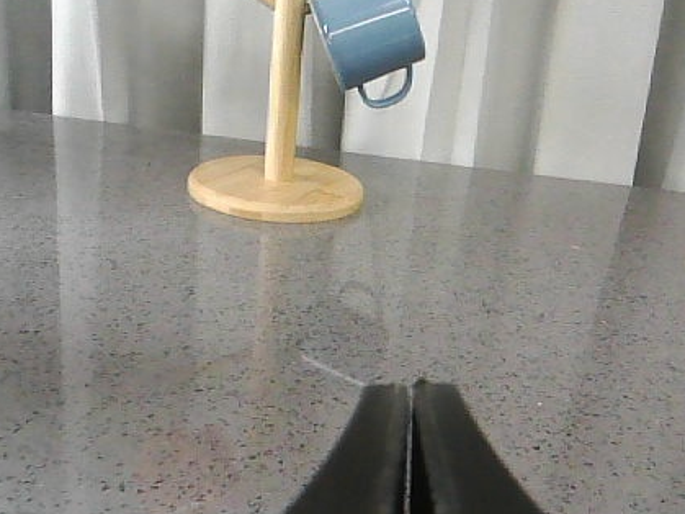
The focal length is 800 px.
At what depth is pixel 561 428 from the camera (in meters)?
0.33

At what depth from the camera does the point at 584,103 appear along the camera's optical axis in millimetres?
683

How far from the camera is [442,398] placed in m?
0.11

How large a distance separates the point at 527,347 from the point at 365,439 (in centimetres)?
31.8

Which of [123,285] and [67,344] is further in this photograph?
[123,285]

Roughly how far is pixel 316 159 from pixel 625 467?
1.453 ft

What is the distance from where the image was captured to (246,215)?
0.54 meters

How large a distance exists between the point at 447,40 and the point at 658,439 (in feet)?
1.42

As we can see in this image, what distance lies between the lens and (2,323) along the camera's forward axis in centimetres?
38.5

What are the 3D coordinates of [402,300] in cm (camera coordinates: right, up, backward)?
(3.3, -2.4, -44.2)

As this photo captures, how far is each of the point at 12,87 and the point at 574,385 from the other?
23.34 inches

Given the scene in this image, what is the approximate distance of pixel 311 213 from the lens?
21.16 inches

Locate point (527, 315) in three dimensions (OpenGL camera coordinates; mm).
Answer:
(102, -32, -435)

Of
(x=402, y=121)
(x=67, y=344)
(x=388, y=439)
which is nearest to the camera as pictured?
(x=388, y=439)

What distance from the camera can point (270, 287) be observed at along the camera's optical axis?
44.3cm

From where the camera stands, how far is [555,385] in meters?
0.36

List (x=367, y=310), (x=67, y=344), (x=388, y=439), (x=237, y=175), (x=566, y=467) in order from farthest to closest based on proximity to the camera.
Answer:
(x=237, y=175) → (x=367, y=310) → (x=67, y=344) → (x=566, y=467) → (x=388, y=439)

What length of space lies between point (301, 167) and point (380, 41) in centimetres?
13.3

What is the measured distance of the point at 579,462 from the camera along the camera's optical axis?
0.31 m

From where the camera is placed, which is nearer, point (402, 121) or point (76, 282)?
point (76, 282)

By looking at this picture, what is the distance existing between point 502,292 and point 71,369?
0.772ft

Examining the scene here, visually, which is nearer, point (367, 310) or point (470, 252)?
point (367, 310)

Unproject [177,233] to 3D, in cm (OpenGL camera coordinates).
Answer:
(-10.0, 1.5, -50.2)
